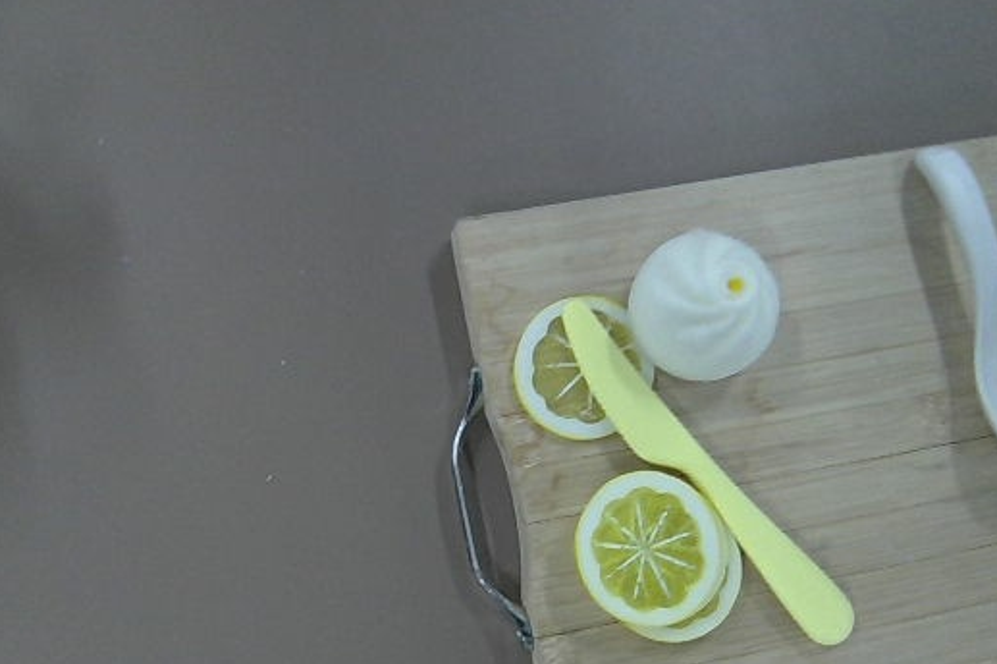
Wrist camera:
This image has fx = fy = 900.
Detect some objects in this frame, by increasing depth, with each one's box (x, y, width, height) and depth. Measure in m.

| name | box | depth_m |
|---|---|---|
| white plastic object | [629, 228, 150, 152] | 0.341 |
| lemon slice | [575, 471, 154, 156] | 0.347 |
| lemon slice | [625, 523, 117, 120] | 0.353 |
| yellow knife | [563, 301, 291, 344] | 0.361 |
| lemon slice | [513, 295, 141, 145] | 0.366 |

